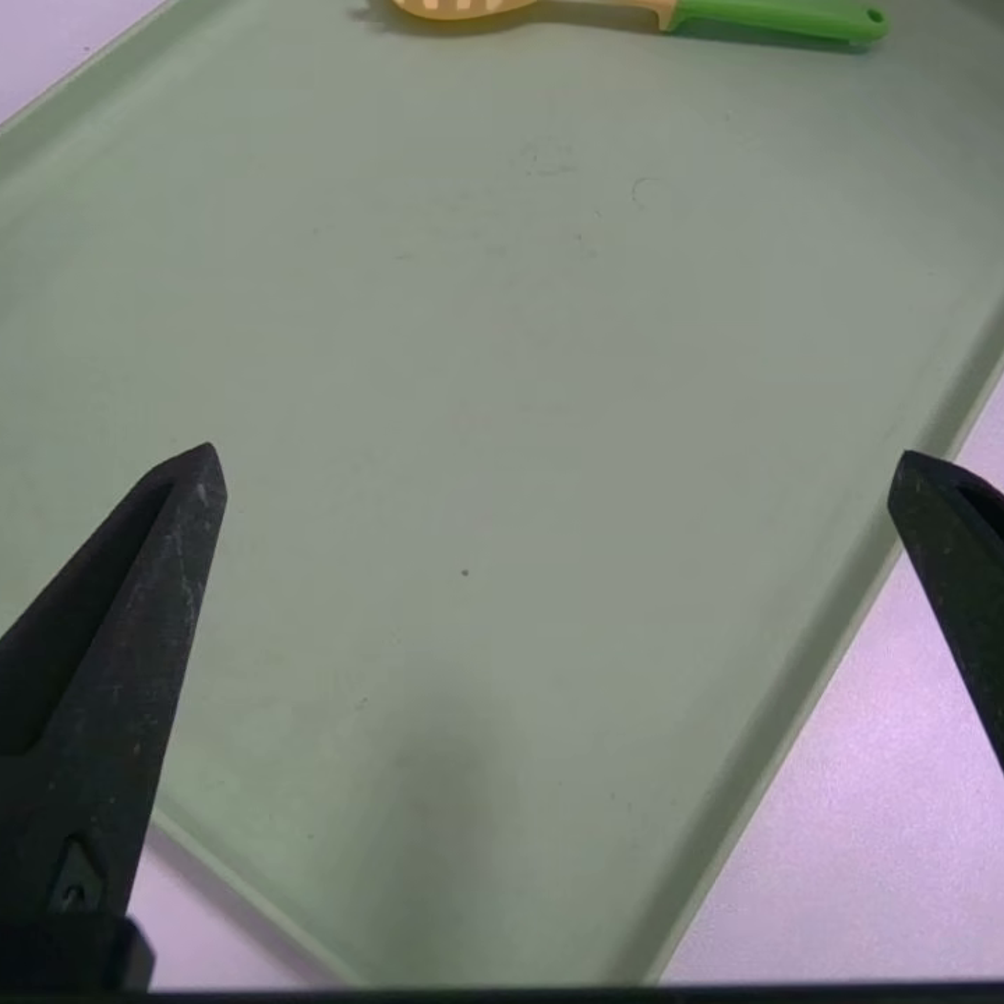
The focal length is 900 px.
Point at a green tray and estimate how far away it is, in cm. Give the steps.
Position in the image: (564, 276)
Edge pixels: (33, 106), (872, 591)
Size in pixels = √((872 - 33)² + (591 - 106)²) = 969 px
Physical size ≈ 27.3 cm
Depth = focal length · physical size / size in pixels = 900 · 27.3 / 969 = 25.4 cm
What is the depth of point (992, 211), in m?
0.290
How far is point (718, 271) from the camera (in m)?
0.271
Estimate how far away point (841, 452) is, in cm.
25.1
